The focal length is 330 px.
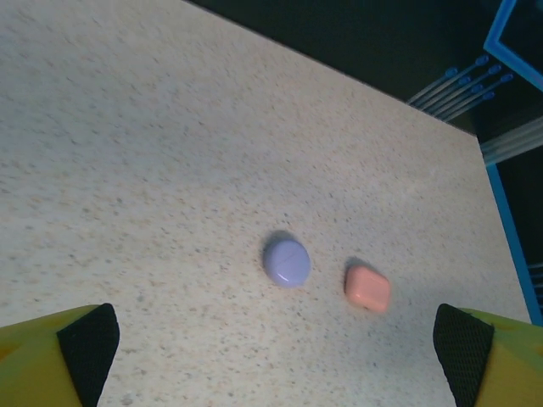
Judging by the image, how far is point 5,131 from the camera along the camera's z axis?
0.834 ft

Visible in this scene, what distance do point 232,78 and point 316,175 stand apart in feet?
0.508

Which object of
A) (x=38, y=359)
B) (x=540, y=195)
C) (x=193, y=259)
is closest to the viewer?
(x=38, y=359)

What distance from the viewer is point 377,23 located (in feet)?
1.444

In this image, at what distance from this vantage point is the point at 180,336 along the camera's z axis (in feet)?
0.887

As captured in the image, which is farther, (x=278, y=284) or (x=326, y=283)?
(x=326, y=283)

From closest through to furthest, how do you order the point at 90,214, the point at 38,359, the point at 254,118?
the point at 38,359 < the point at 90,214 < the point at 254,118

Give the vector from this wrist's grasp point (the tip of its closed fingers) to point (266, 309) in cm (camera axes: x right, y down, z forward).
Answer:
(-0.6, 6.9, 22.5)

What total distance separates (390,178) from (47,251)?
430 mm

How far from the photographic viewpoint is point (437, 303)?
451 millimetres

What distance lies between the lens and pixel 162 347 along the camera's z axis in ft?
0.856

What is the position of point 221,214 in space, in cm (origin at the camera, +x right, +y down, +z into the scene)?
(-5.0, 1.1, 32.7)

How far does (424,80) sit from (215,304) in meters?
0.490

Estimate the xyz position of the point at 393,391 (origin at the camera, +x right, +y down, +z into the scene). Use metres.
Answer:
(0.135, 0.209, 0.363)

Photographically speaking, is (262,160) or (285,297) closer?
(285,297)

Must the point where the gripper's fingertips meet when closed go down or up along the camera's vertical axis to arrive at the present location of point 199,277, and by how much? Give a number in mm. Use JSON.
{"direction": "down", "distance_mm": 32}

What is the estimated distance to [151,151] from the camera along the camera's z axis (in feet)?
1.020

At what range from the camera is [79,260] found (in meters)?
0.251

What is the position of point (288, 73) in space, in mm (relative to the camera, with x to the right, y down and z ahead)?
(23, -177, 451)

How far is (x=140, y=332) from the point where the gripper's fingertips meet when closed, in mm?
205

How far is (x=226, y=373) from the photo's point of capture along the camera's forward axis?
27.9 cm

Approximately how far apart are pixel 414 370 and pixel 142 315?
320mm

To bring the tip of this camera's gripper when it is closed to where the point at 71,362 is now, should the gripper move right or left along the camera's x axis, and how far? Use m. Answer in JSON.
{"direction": "left", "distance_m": 0.047}

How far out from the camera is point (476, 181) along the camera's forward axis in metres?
0.630

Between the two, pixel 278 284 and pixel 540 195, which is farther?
pixel 540 195

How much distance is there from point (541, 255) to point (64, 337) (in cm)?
79.0

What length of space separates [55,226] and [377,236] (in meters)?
0.357
